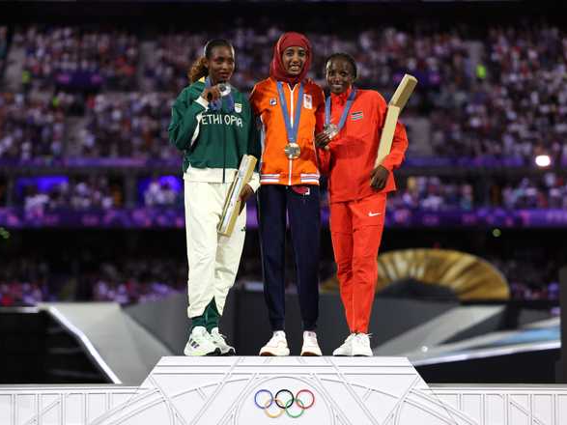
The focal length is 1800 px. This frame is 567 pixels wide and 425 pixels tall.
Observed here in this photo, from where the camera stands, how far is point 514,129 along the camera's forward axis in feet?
162

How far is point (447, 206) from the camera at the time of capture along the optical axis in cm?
4657

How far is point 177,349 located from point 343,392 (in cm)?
1027

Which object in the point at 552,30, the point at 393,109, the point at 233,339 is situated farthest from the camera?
the point at 552,30

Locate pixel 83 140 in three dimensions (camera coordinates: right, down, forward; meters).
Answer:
(-5.56, -2.00, 50.04)

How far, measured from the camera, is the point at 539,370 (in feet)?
69.3

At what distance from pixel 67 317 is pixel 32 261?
29.0 m

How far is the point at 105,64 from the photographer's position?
54.7 m

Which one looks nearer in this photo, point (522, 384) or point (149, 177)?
point (522, 384)

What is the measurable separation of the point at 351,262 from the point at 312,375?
1.66 meters

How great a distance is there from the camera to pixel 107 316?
848 inches

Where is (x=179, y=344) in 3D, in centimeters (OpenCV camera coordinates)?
(-115, 145, 1974)

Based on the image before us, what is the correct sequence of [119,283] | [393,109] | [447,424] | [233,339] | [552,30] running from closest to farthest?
[447,424], [393,109], [233,339], [119,283], [552,30]

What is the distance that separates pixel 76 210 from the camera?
153 feet

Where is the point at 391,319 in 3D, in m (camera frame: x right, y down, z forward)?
(1.22, 1.20, 20.21)

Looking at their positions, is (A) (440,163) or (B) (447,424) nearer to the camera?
(B) (447,424)

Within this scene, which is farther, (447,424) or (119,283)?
(119,283)

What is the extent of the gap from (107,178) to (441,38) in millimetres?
13932

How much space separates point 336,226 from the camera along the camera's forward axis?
11272mm

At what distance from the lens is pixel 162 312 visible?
20212 mm

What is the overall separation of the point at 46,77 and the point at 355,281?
43.7 m

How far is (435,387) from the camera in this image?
997 centimetres

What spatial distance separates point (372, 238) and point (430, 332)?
10.5 m
